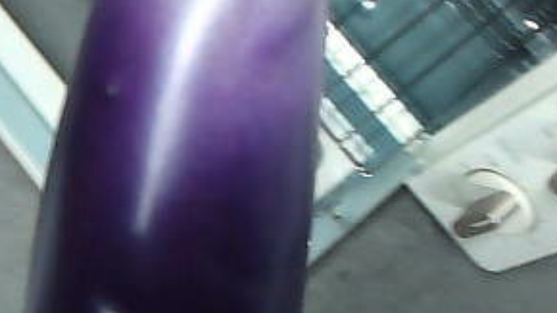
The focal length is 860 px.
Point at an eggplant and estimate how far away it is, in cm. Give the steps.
Pixel: (185, 223)
Endpoints: (55, 134), (314, 154)
Size in the image = √((314 − 55)² + (154 − 134)²) = 260 px
Physical size ≈ 3.0 cm
Depth = focal length × physical size / size in the image = 860 × 3.0 / 260 = 9.9 cm
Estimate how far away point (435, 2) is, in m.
0.408
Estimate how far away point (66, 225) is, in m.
0.096
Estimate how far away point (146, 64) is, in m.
0.093
